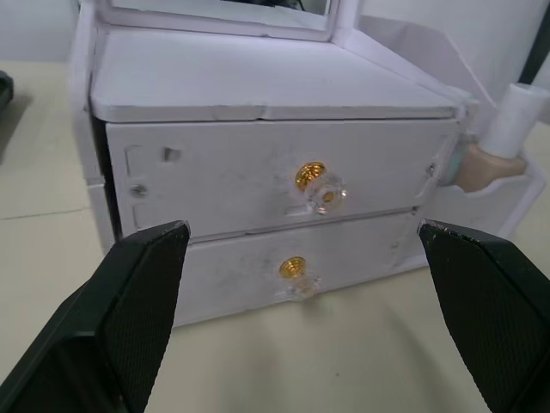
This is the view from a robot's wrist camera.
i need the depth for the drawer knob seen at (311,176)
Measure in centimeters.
14.1 centimeters
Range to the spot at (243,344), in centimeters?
16.9 centimeters
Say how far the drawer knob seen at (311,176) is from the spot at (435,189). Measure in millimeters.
95 millimeters
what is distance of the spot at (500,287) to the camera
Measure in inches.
2.6 inches
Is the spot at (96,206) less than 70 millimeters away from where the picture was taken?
nope
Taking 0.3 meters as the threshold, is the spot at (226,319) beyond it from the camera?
nope
